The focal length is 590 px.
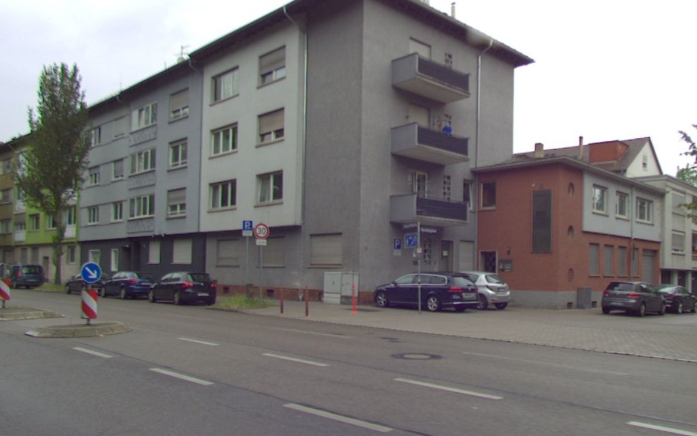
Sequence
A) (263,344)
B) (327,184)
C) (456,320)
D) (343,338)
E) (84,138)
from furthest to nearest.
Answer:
(84,138)
(327,184)
(456,320)
(343,338)
(263,344)

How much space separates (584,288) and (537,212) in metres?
4.30

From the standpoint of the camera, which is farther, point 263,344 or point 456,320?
point 456,320

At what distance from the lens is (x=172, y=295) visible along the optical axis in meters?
26.5

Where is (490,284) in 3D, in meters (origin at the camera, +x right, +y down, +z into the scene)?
(5.67, 2.58, 22.94)

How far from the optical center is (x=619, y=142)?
162 ft

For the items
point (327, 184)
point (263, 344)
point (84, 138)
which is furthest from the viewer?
point (84, 138)

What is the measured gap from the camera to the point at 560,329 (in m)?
15.6

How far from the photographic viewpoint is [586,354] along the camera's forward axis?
1089cm

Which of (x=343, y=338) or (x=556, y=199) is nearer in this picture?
(x=343, y=338)

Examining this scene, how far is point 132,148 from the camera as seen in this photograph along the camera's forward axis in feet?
138

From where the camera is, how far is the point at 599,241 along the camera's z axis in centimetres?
2940

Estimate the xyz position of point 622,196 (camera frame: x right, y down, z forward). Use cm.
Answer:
(1536, -121, 3193)

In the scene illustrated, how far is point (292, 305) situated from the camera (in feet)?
78.8

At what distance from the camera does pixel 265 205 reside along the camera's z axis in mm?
29388

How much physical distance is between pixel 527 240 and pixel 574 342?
15.3 metres

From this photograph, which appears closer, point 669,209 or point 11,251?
point 669,209

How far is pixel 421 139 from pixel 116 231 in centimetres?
2663

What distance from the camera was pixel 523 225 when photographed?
91.0ft

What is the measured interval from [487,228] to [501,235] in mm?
879

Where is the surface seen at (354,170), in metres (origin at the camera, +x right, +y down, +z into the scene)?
(0.29, -1.95, 25.20)

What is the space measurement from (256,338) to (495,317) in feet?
32.1

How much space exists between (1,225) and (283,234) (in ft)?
152
